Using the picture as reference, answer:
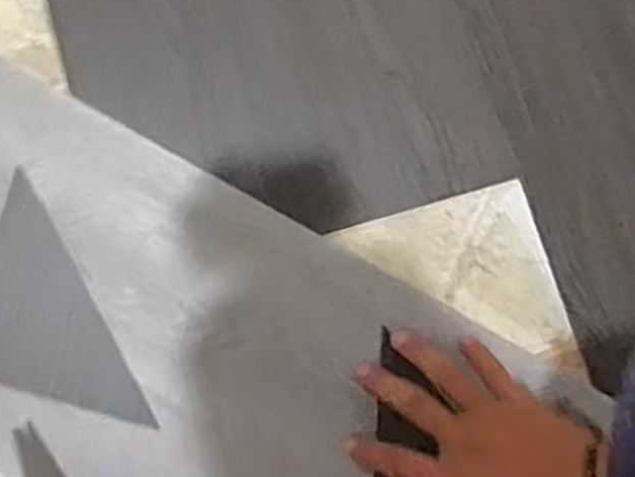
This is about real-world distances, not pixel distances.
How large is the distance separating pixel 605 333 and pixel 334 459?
212 millimetres

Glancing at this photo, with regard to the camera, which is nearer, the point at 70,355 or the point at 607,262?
the point at 70,355

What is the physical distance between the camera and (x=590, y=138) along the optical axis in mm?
609

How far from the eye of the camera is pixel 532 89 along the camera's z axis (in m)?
0.607

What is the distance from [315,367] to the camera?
22.53 inches

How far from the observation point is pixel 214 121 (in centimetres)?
55.6

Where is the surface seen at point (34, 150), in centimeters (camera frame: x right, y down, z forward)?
(-20.5, -6.2, 53.0)

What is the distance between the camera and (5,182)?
0.525 meters

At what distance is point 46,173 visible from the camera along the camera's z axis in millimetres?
531

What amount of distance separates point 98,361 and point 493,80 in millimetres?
361

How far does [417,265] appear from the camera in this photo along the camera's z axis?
1.926ft

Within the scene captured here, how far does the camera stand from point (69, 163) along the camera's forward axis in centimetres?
53.4

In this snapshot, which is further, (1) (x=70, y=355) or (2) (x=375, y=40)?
(2) (x=375, y=40)

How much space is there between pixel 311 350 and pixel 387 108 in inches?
7.34

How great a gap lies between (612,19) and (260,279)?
342 millimetres

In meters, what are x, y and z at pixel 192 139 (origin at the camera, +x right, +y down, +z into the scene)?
(-0.092, -0.073, 0.552)

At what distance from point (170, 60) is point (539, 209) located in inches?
11.62

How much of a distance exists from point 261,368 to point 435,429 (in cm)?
12.3

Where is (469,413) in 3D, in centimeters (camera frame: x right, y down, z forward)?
(8.9, 10.4, 51.4)

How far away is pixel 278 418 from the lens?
56.6 cm
